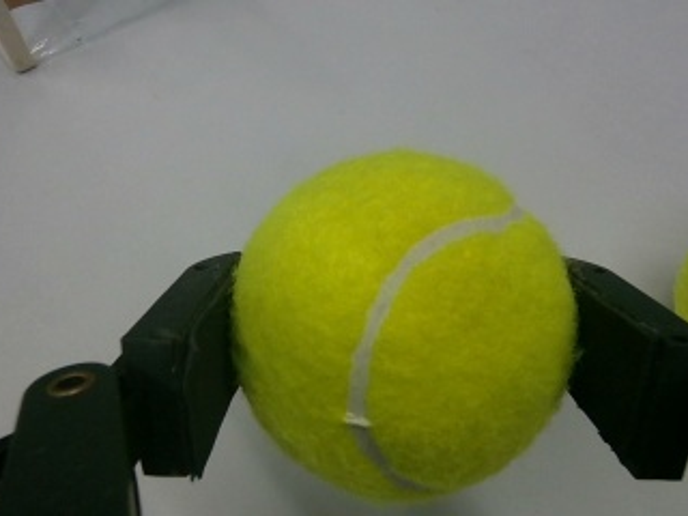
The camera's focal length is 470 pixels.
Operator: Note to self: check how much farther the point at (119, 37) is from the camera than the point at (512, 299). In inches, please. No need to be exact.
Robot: 7 inches more distance.
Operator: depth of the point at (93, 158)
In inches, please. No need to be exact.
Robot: Roughly 8 inches.
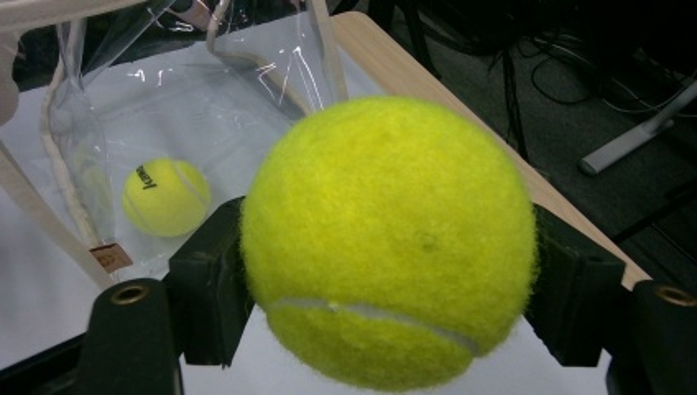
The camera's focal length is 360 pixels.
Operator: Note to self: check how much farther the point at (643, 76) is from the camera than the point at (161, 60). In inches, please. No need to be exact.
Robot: 43 inches more distance.
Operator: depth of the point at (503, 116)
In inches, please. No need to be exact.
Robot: Roughly 54 inches.
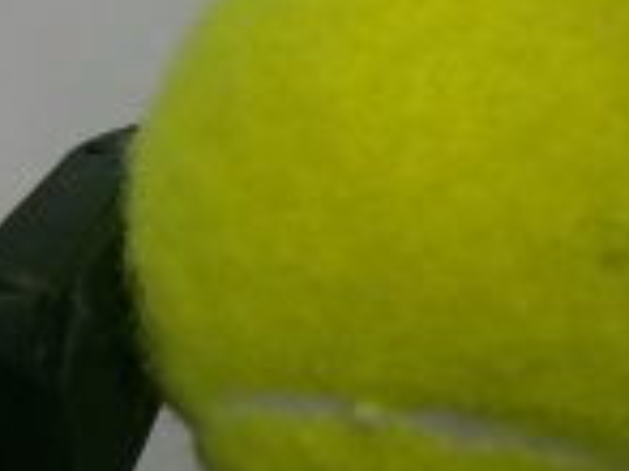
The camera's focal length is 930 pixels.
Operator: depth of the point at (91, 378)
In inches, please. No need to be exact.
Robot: Roughly 3 inches.
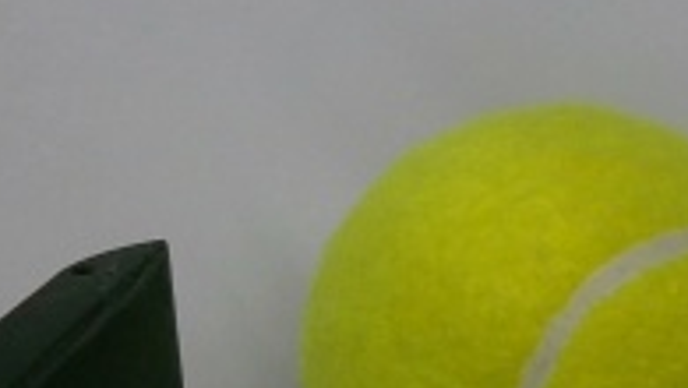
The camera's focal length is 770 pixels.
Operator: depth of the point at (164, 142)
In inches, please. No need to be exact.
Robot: Roughly 7 inches.
